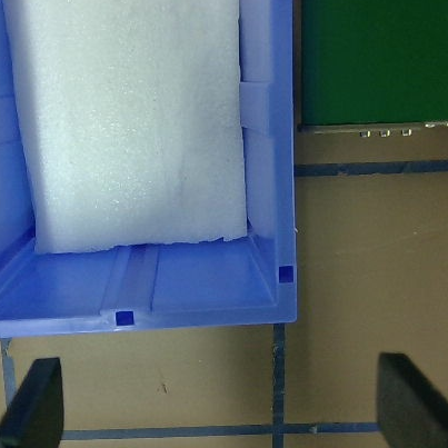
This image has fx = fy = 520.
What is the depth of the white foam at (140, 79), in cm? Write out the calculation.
True span ≈ 16.7 cm
Endpoints: (15, 83), (239, 76)
Span in the image = sqrt((239 - 15)^2 + (83 - 76)^2) = 224 px
Distance = focal length * true span / span in the image = 520 * 16.7 / 224 = 38.8 cm
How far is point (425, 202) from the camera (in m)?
0.436
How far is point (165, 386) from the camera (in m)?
0.470
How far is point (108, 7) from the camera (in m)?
0.377
